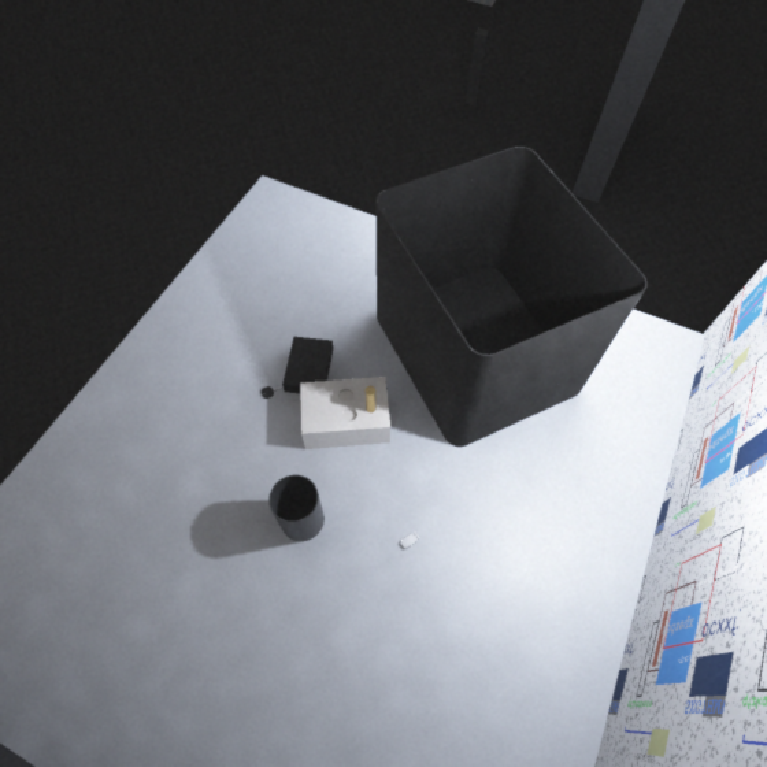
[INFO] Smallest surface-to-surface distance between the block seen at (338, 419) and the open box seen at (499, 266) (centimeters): 6.3
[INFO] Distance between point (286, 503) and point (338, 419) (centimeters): 17.7
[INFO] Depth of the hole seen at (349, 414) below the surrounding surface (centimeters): 1.0
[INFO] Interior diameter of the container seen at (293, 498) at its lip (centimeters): 7.6
